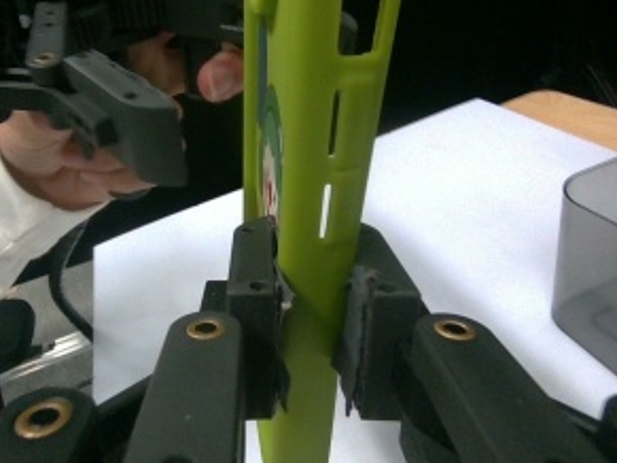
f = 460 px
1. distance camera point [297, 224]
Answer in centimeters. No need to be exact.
8
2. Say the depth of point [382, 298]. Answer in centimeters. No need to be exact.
8
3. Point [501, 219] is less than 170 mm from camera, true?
Nope
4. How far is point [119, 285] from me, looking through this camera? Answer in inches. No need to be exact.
17
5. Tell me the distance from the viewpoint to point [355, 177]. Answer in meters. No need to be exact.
0.08
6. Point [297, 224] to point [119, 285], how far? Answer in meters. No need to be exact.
0.41
